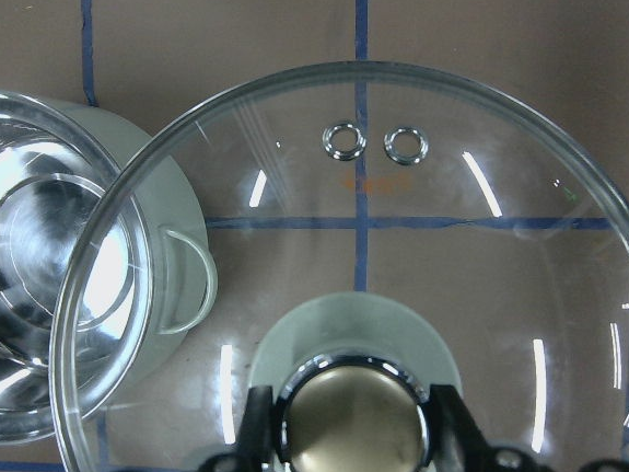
Operator: camera to point (584, 350) distance pls
Robot: 413 mm.
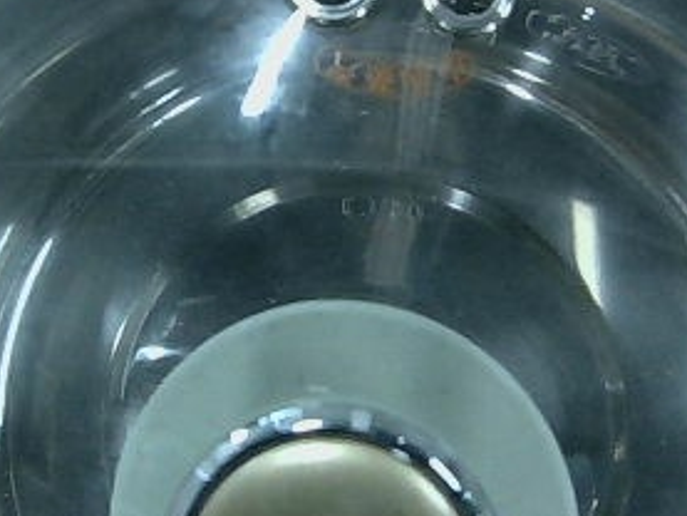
Operator: camera to point (209, 400) distance pls
Robot: 168 mm.
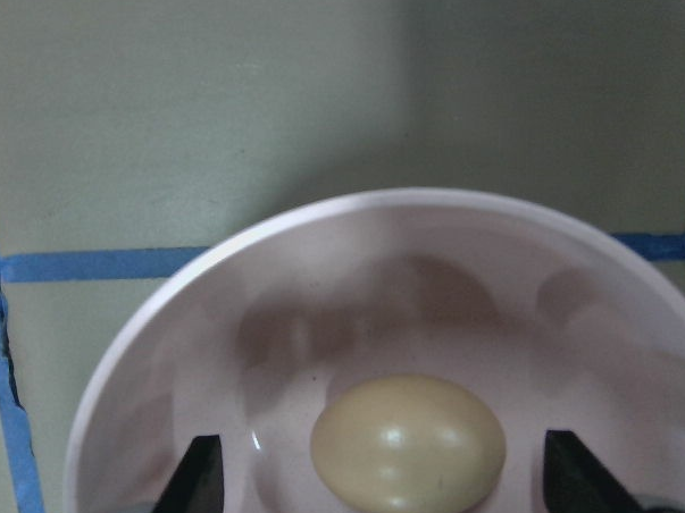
Operator: camera to point (503, 482) distance pls
Robot: 173 mm.
